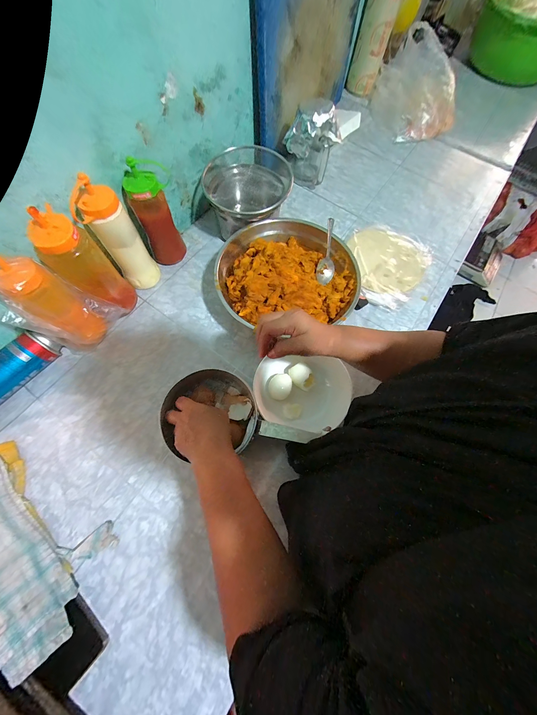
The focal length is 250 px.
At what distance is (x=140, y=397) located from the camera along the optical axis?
0.475 meters

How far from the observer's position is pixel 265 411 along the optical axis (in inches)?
17.62

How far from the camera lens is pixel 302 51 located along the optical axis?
591 mm

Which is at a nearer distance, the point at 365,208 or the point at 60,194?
the point at 60,194

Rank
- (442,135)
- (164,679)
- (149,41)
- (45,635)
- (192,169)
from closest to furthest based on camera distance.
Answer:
1. (45,635)
2. (164,679)
3. (149,41)
4. (192,169)
5. (442,135)

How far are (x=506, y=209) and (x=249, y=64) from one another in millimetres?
1813

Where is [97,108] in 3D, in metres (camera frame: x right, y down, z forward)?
(-0.256, -0.372, 0.369)

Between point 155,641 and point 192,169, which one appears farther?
point 192,169

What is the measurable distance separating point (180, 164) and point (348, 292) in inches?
17.83

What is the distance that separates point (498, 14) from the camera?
848 mm

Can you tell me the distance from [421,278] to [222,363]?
0.517 meters

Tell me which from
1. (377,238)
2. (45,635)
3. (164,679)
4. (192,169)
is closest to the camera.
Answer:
(45,635)

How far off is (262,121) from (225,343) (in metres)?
0.561

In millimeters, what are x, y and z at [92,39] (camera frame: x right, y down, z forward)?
(-232, -419, 326)

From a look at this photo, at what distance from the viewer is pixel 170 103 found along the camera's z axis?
1.458 ft

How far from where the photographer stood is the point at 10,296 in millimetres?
357

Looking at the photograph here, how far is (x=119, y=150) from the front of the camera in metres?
0.422

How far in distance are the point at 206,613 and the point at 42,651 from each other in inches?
7.59

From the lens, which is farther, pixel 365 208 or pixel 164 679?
pixel 365 208

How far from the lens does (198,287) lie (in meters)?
0.575

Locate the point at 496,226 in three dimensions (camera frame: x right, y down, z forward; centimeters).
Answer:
(142.5, -81.7, 154.3)

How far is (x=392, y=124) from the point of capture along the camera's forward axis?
79.3cm

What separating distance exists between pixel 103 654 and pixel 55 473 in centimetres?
26.3
